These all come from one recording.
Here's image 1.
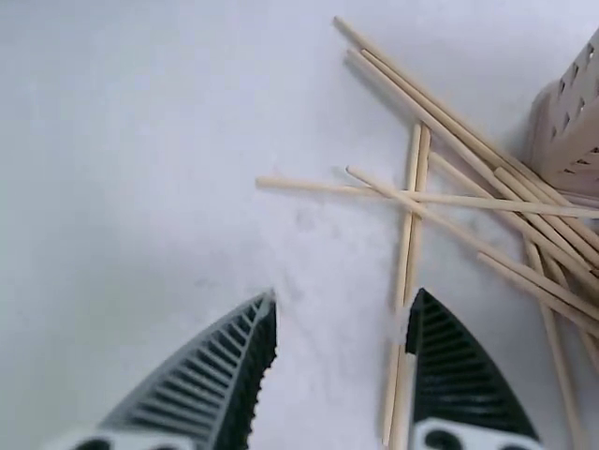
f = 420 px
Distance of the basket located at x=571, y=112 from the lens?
0.190 m

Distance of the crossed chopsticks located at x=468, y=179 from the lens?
0.229 m

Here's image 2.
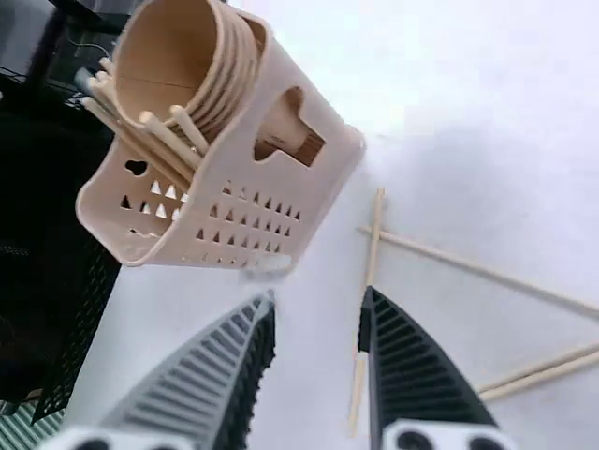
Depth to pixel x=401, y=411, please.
0.082 m

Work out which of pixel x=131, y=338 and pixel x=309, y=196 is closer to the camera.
pixel x=309, y=196

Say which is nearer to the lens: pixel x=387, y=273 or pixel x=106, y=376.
pixel x=387, y=273

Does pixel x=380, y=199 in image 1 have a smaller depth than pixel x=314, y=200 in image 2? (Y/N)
Y

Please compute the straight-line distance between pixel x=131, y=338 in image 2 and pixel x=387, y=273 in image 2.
0.262 m

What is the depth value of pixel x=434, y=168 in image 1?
0.233 m

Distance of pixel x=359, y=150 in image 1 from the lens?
0.240 m

